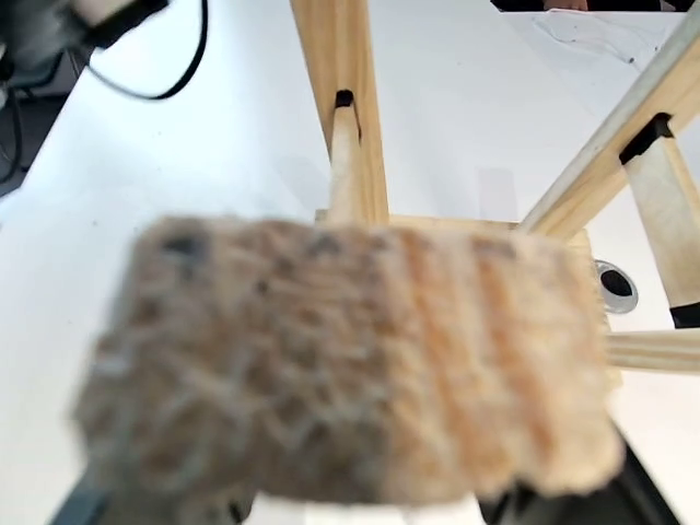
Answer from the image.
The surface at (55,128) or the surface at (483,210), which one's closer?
surface at (483,210)
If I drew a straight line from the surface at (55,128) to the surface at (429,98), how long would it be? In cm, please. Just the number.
46.2
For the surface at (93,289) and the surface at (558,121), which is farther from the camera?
surface at (558,121)
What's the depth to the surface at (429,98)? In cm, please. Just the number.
43.4
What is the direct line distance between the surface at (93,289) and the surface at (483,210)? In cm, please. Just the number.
36.6
